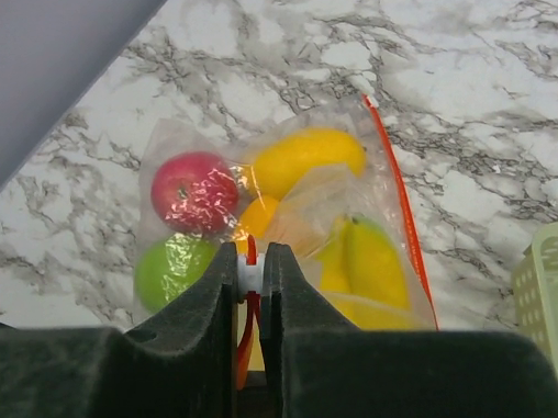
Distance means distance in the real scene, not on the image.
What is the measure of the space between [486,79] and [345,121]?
0.15m

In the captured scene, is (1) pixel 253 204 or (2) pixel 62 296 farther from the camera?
(2) pixel 62 296

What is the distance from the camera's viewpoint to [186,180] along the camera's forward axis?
0.37 metres

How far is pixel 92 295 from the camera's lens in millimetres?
431

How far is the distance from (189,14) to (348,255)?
426 mm

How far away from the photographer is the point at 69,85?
54.8 centimetres

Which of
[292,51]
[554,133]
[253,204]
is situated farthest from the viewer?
[292,51]

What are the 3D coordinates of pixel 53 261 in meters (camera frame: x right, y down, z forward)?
(-0.239, 0.056, 0.454)

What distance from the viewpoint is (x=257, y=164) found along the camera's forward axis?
390 millimetres

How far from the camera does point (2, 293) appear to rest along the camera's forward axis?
450 millimetres

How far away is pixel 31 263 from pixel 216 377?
1.552 ft

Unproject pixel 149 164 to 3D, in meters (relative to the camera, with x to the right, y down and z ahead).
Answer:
(-0.142, -0.050, 0.473)

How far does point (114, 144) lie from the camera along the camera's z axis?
495 mm

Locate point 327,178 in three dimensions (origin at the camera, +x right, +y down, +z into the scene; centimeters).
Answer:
(3.7, -2.4, 33.2)

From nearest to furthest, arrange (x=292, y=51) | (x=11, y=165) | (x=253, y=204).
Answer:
(x=253, y=204)
(x=292, y=51)
(x=11, y=165)

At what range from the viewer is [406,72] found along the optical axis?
459mm

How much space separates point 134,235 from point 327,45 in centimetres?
30.1

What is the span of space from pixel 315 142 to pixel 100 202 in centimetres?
24.9

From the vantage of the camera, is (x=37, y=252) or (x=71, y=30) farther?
(x=71, y=30)

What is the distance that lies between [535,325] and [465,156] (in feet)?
0.56

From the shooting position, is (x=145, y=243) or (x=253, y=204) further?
(x=145, y=243)

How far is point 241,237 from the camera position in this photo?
1.172ft

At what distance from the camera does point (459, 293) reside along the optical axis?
1.217 feet
